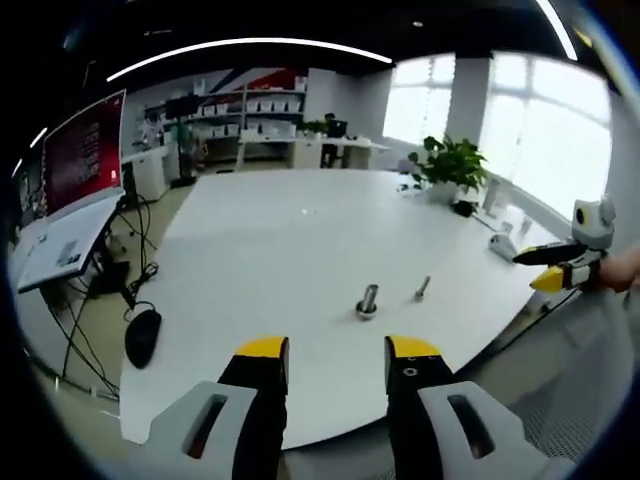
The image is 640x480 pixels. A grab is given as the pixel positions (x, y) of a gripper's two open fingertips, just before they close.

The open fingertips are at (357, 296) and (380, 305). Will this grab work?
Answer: Yes

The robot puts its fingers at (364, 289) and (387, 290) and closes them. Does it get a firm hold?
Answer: No

